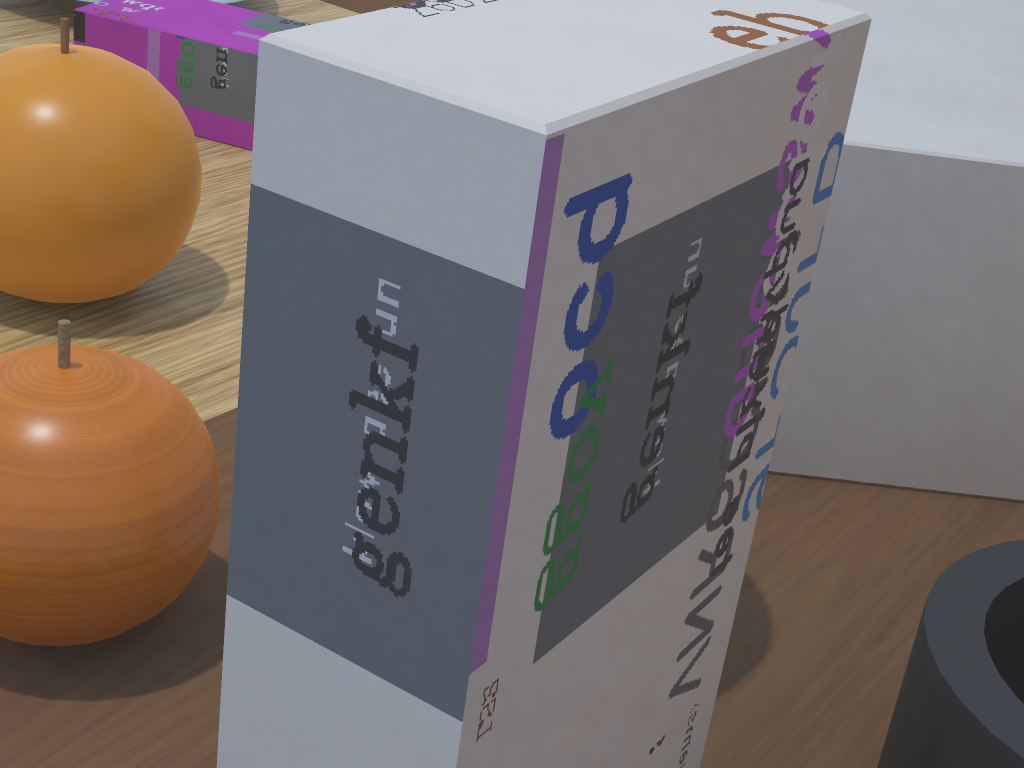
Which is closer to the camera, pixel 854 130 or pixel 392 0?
pixel 854 130

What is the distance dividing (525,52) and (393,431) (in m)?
0.047

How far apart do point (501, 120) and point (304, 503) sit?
0.061 metres

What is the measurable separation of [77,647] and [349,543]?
0.560ft

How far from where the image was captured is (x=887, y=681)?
37.9 cm

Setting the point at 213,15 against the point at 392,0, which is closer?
the point at 213,15

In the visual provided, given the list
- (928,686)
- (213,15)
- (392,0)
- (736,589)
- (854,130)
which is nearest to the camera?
(736,589)

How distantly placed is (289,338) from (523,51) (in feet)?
0.146

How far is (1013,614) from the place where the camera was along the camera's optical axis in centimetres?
34.0

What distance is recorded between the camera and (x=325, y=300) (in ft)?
0.628

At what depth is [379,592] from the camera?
0.202 m

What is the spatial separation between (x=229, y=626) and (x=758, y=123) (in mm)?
98

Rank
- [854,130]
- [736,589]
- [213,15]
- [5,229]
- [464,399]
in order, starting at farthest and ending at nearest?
1. [213,15]
2. [5,229]
3. [854,130]
4. [736,589]
5. [464,399]

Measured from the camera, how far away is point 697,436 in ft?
0.771

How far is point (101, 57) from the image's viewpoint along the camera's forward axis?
1.577 feet

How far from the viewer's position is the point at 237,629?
0.220 m

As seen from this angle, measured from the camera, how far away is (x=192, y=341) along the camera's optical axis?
1.604ft

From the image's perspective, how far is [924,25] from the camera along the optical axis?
54.9cm

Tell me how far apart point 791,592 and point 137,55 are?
0.373 m

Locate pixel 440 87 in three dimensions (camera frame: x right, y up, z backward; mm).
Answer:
(-8, 32, -174)

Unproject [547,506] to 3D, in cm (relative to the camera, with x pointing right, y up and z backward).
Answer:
(0.4, -1.5, -20.0)

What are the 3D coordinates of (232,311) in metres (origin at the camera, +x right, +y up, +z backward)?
(-0.088, 0.023, -0.511)
